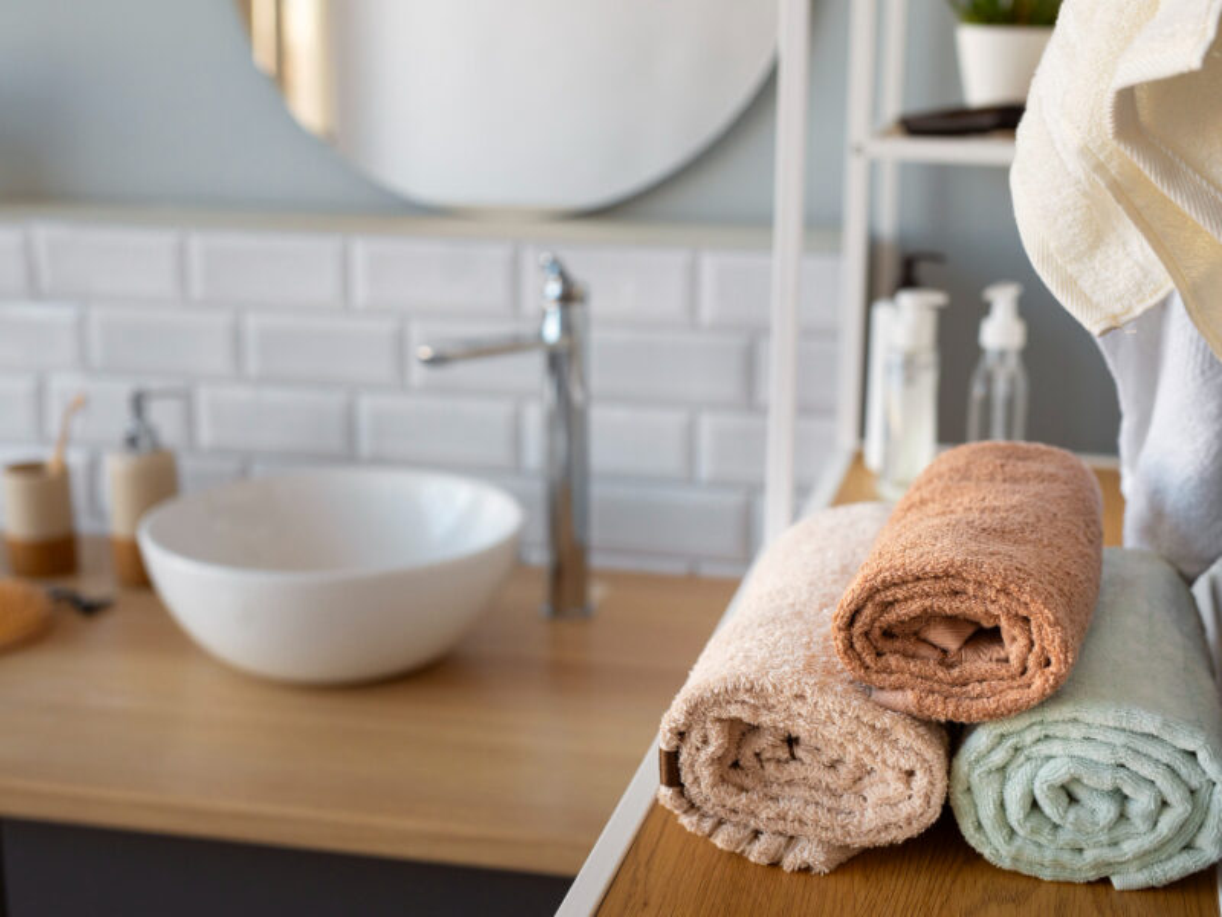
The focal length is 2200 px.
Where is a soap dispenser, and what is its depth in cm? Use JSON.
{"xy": [880, 358], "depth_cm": 181.9}
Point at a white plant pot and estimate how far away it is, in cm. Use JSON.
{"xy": [998, 61], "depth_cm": 177.6}
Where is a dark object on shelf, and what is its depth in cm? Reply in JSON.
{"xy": [963, 121], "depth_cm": 167.5}
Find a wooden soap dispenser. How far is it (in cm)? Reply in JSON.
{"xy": [138, 483], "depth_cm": 203.6}
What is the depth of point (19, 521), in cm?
207.8
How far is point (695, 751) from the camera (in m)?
1.212
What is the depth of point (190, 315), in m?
2.163
